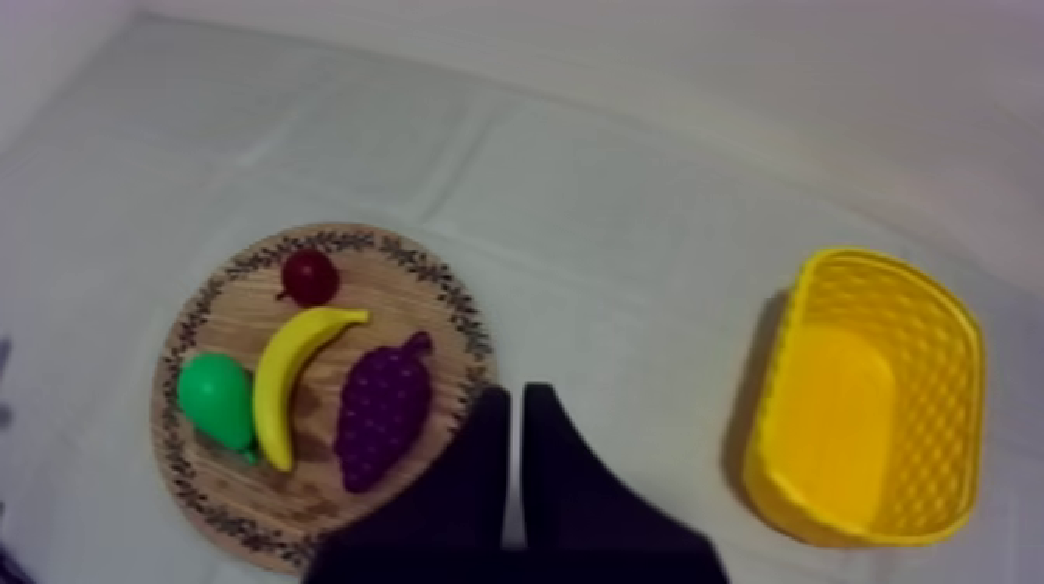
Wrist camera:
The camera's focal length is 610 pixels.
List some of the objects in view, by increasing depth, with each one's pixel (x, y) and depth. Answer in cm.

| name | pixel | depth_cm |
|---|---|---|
| round wooden board | [269, 519] | 40.7 |
| green toy fruit | [213, 390] | 40.9 |
| purple grape bunch | [386, 399] | 41.5 |
| yellow banana | [299, 339] | 45.4 |
| yellow plastic basket | [867, 431] | 45.9 |
| red cherry | [308, 275] | 47.5 |

